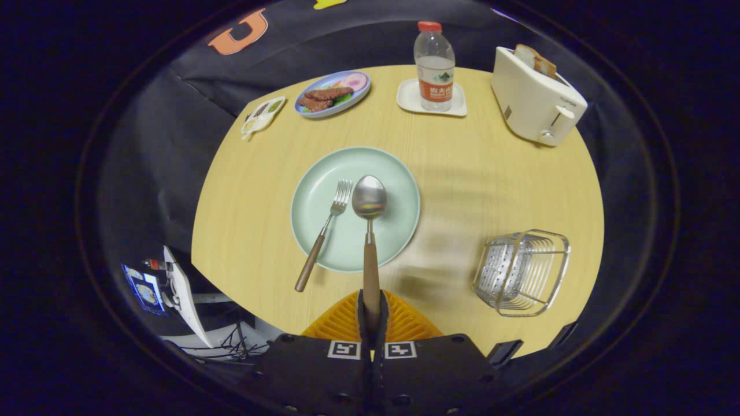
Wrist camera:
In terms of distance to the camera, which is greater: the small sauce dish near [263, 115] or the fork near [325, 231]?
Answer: small sauce dish
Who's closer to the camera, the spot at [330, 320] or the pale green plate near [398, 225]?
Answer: spot at [330, 320]
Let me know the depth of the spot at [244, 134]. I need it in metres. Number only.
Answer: 0.439
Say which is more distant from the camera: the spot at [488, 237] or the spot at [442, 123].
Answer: spot at [442, 123]
